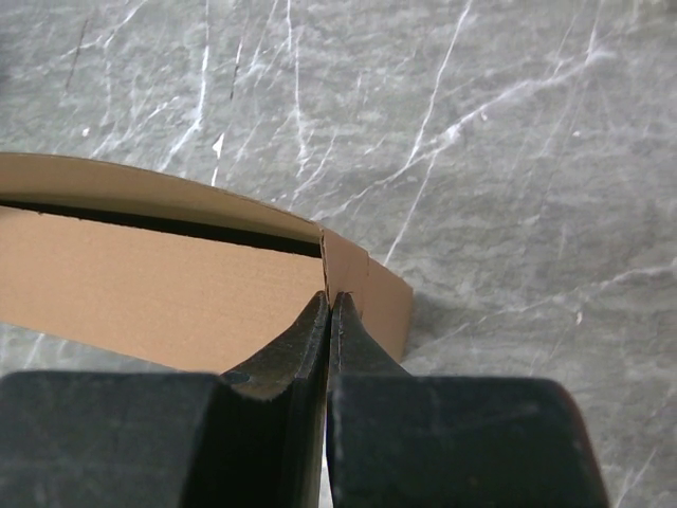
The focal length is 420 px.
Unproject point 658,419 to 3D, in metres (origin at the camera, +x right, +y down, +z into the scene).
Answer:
(0.222, 0.119, 0.293)

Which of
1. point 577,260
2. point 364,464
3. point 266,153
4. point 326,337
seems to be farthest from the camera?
point 266,153

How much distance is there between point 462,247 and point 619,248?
0.389 feet

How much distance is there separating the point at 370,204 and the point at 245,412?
34.0cm

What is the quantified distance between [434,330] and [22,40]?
625mm

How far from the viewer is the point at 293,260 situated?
0.179 meters

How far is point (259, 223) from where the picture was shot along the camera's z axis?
176mm

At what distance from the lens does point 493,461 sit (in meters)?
0.030

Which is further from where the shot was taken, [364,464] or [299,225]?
[299,225]

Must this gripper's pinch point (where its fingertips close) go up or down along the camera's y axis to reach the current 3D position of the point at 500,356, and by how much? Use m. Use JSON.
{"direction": "down", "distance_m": 0.063}

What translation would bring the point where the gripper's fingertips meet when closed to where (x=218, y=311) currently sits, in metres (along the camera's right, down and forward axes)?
(-0.052, 0.008, 0.036)

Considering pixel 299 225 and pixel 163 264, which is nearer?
pixel 299 225

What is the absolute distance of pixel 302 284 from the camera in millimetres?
177

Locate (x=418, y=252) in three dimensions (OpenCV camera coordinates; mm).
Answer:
(62, 0, 357)

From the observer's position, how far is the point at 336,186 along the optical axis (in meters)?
0.388

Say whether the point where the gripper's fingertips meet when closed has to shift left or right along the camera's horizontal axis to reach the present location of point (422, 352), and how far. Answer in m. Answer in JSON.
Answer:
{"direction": "right", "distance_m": 0.068}

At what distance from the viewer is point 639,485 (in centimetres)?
28.8

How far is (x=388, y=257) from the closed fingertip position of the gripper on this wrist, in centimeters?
21.8

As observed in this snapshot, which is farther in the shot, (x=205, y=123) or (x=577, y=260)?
(x=205, y=123)

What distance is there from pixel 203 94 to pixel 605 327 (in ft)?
1.439

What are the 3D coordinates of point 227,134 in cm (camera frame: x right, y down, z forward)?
(-12.2, -12.1, 42.8)

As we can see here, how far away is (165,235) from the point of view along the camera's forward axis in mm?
196

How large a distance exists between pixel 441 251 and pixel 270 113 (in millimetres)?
222

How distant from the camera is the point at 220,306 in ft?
0.608

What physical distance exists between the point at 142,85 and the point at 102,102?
0.054 metres

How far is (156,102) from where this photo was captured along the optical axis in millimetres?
460

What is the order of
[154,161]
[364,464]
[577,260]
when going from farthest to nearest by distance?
[154,161] > [577,260] > [364,464]
